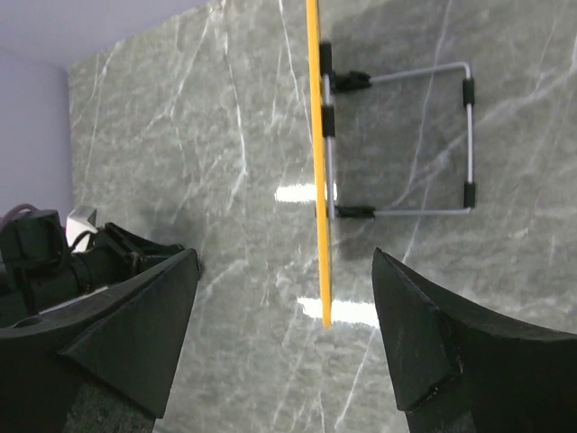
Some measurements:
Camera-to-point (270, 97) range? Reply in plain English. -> In this image, the depth of point (270, 97) is roughly 47.9 centimetres.
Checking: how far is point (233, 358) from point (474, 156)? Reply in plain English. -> The Euclidean distance from point (233, 358) to point (474, 156) measures 42.7 centimetres.
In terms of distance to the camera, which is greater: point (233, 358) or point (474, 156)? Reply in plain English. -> Depth comparison of point (233, 358) and point (474, 156): the farther is point (233, 358).
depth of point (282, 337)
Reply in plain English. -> Along the camera's viewing axis, point (282, 337) is 48.4 centimetres out.
